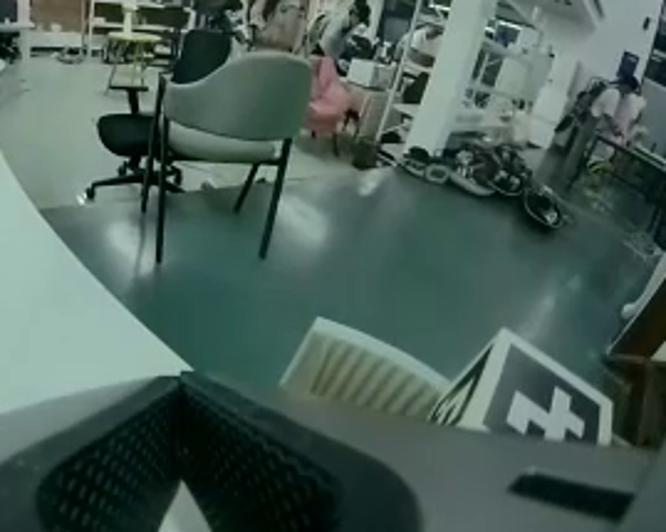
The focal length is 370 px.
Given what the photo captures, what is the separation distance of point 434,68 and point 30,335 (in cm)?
339.7

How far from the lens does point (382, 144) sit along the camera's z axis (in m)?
4.019

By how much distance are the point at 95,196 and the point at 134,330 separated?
205.7 cm

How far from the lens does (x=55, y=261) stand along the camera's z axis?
0.155 metres

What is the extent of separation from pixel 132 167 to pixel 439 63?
252.4 centimetres

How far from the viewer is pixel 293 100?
1.067 m

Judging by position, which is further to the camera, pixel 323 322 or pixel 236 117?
pixel 236 117

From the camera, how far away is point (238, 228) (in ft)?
5.428

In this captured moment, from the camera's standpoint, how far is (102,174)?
1964mm

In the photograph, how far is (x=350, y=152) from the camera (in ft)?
12.570

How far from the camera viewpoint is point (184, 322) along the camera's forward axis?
1105 millimetres

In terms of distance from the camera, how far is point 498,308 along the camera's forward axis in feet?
6.354

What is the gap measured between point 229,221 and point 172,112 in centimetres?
73.2

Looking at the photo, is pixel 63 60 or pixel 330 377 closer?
pixel 330 377

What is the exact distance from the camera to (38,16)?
11.449 feet

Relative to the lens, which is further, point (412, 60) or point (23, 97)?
point (412, 60)

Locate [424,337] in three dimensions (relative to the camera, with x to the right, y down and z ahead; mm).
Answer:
(353, 273, 1541)

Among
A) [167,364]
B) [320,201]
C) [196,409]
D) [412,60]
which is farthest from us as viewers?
[412,60]

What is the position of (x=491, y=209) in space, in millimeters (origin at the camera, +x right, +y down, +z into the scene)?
(1293, -421, 3184)

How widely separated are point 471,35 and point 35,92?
4.090 metres

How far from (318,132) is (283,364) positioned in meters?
3.123

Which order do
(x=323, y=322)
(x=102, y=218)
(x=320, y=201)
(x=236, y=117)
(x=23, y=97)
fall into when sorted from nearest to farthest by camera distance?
1. (x=323, y=322)
2. (x=236, y=117)
3. (x=102, y=218)
4. (x=320, y=201)
5. (x=23, y=97)

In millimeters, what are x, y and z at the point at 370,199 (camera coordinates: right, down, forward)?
(244, -416, 2474)
